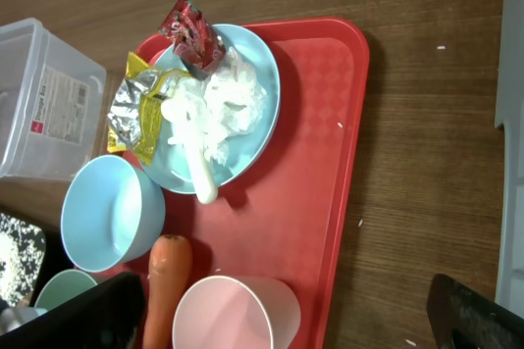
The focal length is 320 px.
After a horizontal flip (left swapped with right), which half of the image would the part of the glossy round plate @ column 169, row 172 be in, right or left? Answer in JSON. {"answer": "right"}
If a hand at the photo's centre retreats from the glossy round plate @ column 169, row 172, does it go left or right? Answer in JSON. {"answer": "right"}
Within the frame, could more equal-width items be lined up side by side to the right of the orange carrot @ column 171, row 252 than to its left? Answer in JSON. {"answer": "yes"}
